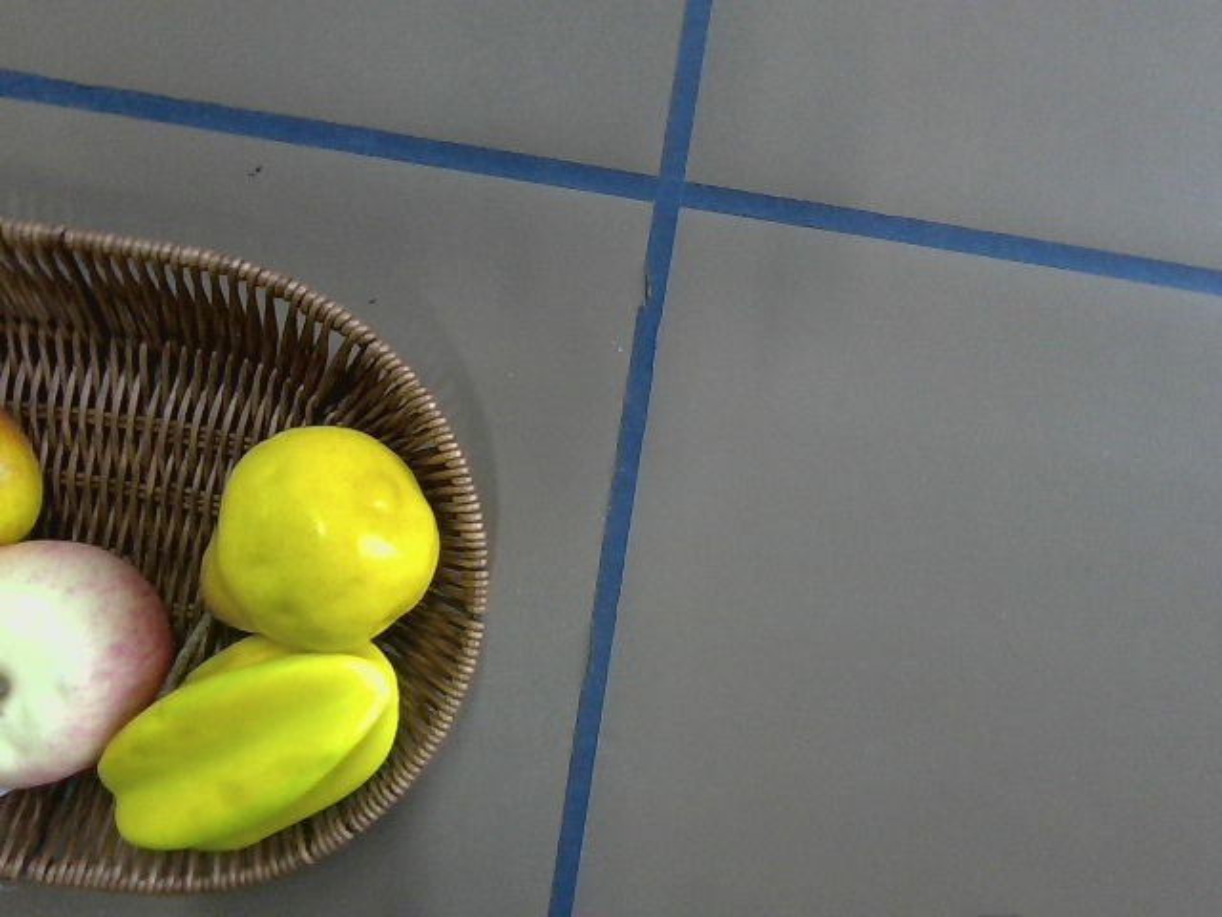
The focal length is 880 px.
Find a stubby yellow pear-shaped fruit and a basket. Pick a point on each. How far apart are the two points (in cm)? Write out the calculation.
Stubby yellow pear-shaped fruit: pixel (325, 545), depth ≈ 27.7 cm
Basket: pixel (155, 358), depth ≈ 33.2 cm
Offset in the image plane ≈ 10.5 cm
Depth offset = 33.2 - 27.7 = 5.5 cm
Total distance = √(offset in the image plane² + depth offset²) = √(10.5² + 5.5²) = 11.9 cm
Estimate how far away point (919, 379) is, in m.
0.362
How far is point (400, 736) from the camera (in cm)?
32.4
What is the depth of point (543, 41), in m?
0.338
